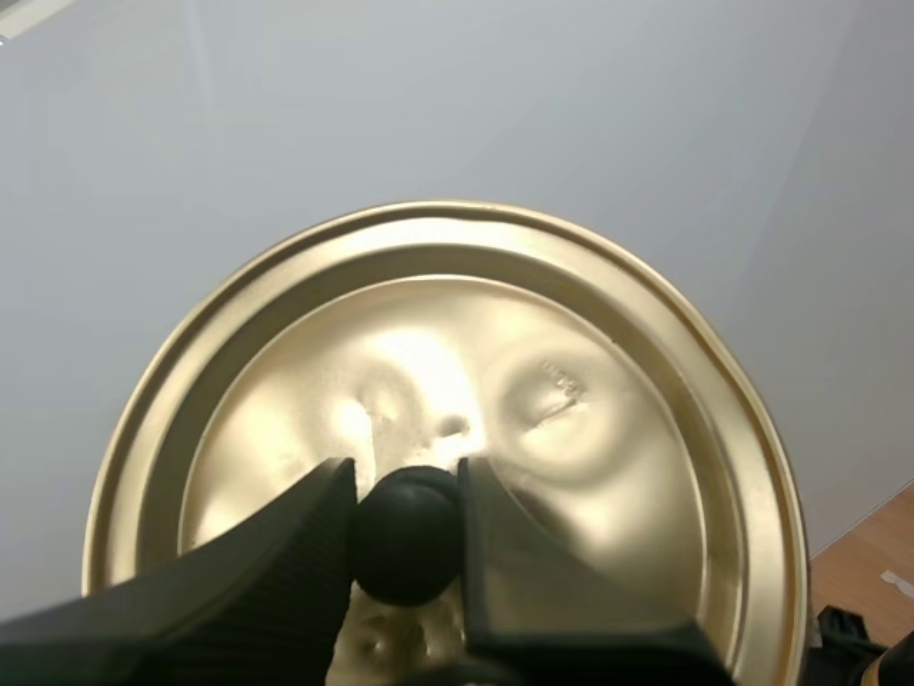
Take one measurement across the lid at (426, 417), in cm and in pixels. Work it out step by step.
Real span ≈ 15.4 cm
Edges: (144, 377), (789, 469)
Span in pixels = √((789 − 144)² + (469 − 377)²) = 652 px
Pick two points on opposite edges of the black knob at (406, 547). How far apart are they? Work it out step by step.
Real span ≈ 2.7 cm
Edges: (406, 468), (406, 605)
Span in pixels = 605 − 468 = 137 px
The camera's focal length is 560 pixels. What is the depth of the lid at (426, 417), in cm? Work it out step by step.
Distance = focal length × real span ÷ span in pixels = 560 × 15.4 ÷ 652 = 13.2 cm
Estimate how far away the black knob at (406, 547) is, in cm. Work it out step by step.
Distance = focal length × real span ÷ span in pixels = 560 × 2.7 ÷ 137 = 11.0 cm
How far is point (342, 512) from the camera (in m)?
0.11
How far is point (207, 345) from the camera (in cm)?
14.3
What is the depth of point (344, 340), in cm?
14.6
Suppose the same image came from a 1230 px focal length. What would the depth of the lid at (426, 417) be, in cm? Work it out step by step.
Distance = focal length × real span ÷ span in pixels = 1230 × 15.4 ÷ 652 = 29.1 cm
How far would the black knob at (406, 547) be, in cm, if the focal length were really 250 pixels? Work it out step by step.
Distance = focal length × real span ÷ span in pixels = 250 × 2.7 ÷ 137 = 4.9 cm
